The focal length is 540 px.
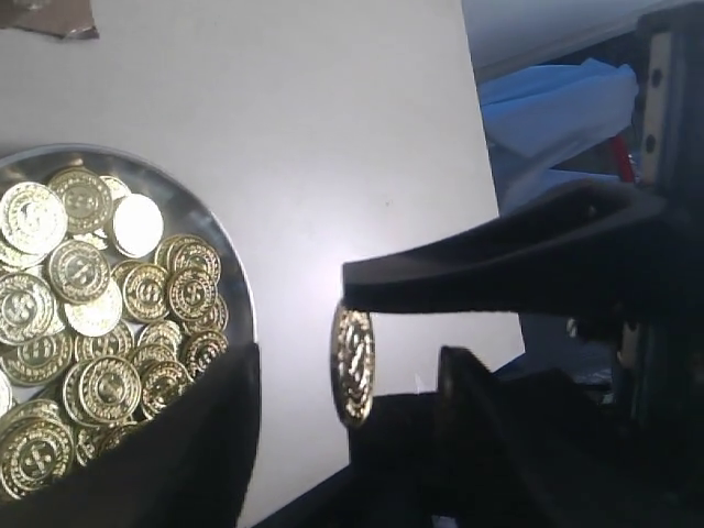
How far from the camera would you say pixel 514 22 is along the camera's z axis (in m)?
1.291

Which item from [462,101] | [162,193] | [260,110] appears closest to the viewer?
[162,193]

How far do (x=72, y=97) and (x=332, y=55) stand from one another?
0.308m

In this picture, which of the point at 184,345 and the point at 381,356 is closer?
the point at 184,345

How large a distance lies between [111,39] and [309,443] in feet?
1.031

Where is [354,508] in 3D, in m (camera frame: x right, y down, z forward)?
(0.004, 0.220, 0.447)

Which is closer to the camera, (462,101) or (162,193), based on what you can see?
(162,193)

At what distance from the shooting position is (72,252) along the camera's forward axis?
11.07 inches

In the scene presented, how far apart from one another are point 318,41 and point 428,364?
36.4 cm

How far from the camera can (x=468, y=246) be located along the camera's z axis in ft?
0.516

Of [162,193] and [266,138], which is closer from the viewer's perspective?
[162,193]

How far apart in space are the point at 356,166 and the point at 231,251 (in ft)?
0.742

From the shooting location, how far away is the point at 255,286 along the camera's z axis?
401mm

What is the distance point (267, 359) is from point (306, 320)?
56 mm

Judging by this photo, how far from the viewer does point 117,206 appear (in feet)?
1.007

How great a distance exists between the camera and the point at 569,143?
2137 mm

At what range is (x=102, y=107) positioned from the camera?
321 mm

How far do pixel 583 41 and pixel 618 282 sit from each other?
4.886 ft

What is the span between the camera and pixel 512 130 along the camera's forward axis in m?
2.182

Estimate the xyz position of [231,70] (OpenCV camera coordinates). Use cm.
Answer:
(-9.2, -13.1, 42.2)

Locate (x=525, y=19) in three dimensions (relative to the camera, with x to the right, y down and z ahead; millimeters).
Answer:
(412, -518, 1283)

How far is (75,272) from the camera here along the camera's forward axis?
0.921ft

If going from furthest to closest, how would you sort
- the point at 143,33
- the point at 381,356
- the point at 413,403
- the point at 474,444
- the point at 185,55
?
the point at 381,356 → the point at 185,55 → the point at 143,33 → the point at 413,403 → the point at 474,444
